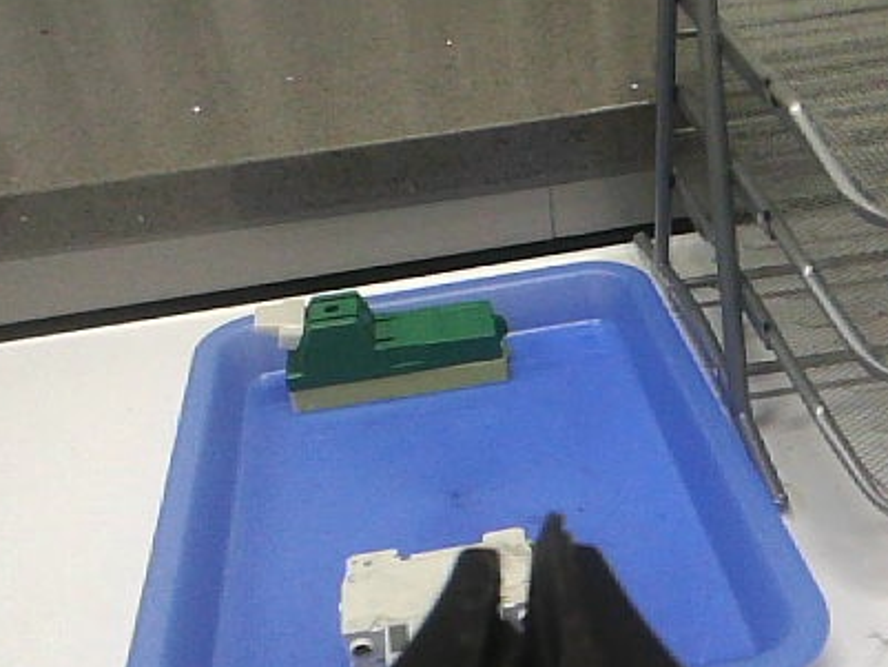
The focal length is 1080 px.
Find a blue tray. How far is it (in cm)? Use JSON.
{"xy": [607, 431], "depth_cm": 54.7}
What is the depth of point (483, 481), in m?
0.523
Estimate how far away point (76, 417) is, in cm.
61.3
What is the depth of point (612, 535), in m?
0.482
